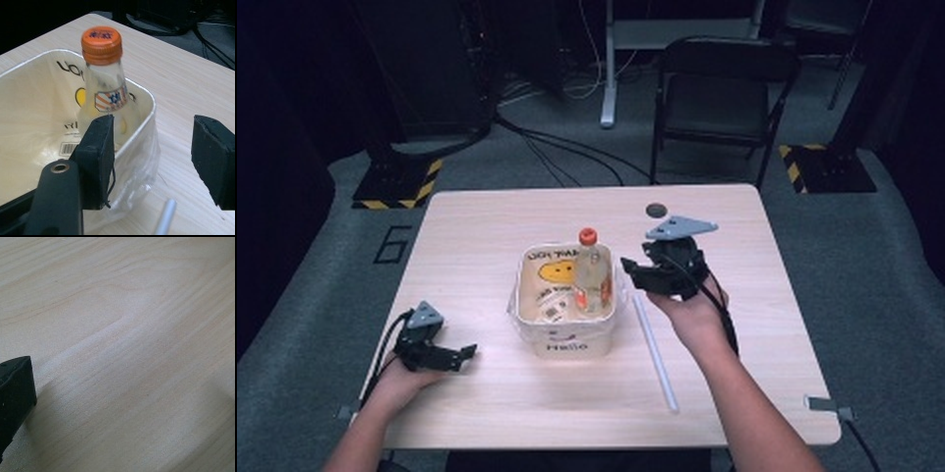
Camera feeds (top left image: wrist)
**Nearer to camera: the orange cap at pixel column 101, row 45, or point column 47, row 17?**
the orange cap at pixel column 101, row 45

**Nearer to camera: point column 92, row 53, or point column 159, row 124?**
point column 92, row 53

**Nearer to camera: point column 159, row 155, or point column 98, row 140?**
point column 98, row 140

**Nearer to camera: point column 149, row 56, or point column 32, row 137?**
point column 32, row 137

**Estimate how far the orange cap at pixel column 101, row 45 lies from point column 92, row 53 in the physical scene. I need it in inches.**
approximately 0.3 inches

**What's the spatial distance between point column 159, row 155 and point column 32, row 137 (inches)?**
approximately 6.9 inches

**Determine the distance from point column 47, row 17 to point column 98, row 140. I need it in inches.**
approximately 55.3 inches

